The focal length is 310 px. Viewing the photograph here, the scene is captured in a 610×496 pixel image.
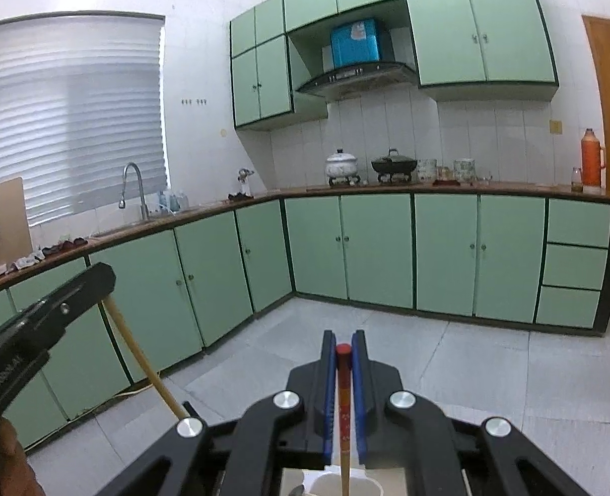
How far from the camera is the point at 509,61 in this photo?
111.7 cm

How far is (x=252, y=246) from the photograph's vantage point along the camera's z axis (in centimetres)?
197.1

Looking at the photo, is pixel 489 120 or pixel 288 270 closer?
pixel 489 120

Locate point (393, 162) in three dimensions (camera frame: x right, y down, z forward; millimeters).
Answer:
(531, -532, 1789)

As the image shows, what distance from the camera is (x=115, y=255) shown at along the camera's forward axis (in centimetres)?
125.8

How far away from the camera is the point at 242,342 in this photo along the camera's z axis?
1.77m

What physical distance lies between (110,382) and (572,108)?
306.1 cm

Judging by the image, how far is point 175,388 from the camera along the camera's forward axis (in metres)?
1.36

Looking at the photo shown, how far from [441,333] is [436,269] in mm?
365

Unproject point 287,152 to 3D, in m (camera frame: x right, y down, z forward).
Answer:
(-0.166, -0.856, 2.692)

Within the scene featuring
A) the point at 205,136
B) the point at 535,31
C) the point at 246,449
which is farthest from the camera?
the point at 205,136

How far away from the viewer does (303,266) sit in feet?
7.27

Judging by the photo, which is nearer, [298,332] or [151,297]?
[151,297]

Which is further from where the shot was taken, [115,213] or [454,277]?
[115,213]

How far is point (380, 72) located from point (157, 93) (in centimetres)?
151.7

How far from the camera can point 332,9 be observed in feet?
5.27

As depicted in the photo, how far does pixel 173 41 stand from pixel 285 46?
886mm

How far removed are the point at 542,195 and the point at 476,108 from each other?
849 mm

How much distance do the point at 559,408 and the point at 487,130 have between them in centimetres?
168.3

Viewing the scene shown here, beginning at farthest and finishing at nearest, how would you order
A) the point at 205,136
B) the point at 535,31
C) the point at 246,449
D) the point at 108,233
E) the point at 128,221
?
1. the point at 205,136
2. the point at 128,221
3. the point at 108,233
4. the point at 535,31
5. the point at 246,449

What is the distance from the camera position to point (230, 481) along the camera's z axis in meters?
0.05

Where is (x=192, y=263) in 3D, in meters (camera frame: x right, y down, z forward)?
(-0.608, 0.079, 1.591)

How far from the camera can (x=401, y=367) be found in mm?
1334
